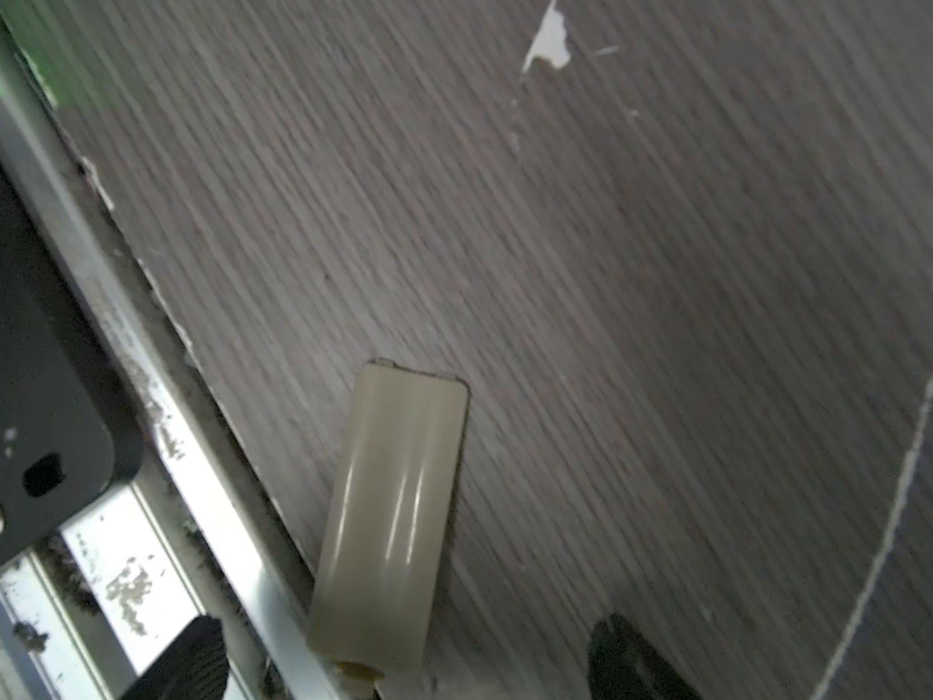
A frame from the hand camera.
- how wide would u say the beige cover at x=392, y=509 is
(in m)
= 0.026
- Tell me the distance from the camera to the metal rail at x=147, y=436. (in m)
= 0.119
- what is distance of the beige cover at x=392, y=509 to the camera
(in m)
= 0.111
